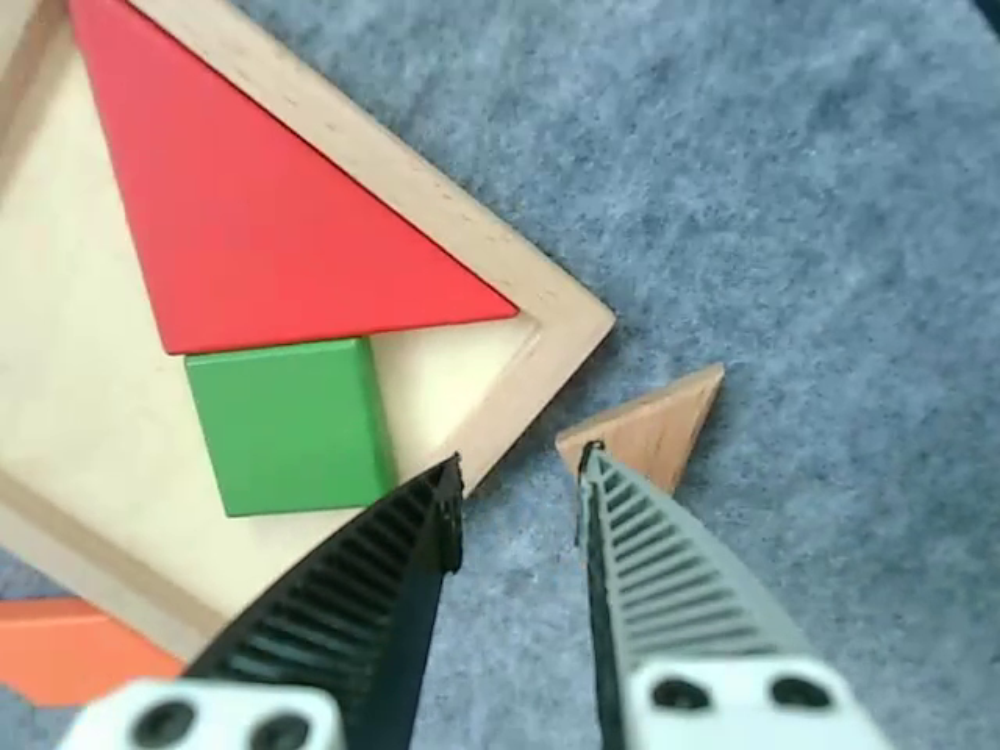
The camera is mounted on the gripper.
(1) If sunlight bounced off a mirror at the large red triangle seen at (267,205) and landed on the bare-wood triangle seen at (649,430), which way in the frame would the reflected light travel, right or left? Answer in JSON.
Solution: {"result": "right"}
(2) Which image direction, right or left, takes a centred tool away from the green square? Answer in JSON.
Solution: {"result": "right"}
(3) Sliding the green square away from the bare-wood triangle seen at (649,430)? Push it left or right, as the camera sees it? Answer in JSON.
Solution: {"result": "left"}
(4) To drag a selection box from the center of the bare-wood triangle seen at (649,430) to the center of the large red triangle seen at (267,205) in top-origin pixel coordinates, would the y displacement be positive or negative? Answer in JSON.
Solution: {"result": "negative"}
